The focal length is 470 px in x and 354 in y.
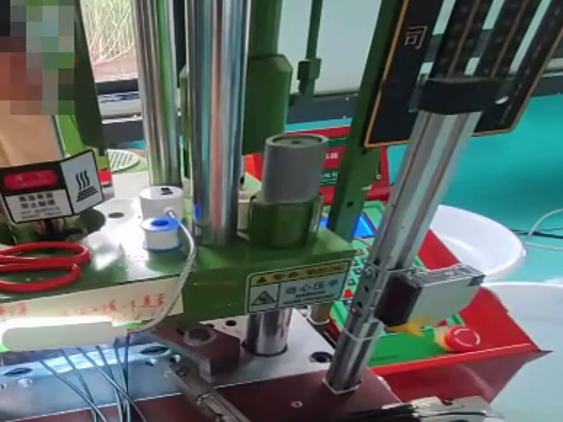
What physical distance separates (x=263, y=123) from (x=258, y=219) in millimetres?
106

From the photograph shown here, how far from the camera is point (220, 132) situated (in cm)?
33.0

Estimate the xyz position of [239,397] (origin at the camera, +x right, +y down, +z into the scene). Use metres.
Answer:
(-0.028, 0.212, 0.385)

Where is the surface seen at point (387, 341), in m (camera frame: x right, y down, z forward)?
(0.122, 0.194, 0.552)

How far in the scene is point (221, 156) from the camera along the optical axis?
13.28 inches

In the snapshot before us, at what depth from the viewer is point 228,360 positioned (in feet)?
1.365

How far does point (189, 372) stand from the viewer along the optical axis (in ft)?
1.017

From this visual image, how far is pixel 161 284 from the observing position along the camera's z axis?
0.320 m

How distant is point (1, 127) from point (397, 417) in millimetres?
409

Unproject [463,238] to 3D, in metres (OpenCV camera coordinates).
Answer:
(0.452, 0.112, 1.411)

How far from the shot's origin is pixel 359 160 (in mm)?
375

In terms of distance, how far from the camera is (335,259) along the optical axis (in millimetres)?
375

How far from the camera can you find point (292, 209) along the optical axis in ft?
1.163

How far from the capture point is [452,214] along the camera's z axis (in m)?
1.439
